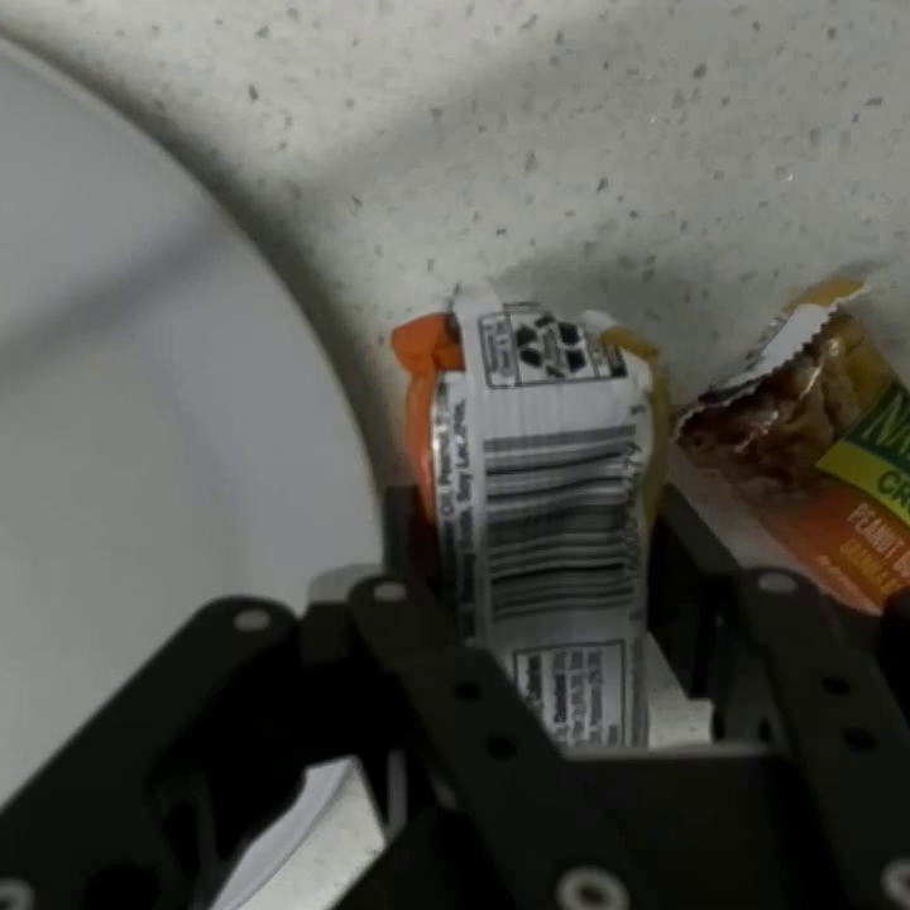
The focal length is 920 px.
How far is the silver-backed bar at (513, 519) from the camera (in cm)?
15.0
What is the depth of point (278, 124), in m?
0.18
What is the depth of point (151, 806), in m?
0.09
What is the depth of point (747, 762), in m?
0.09
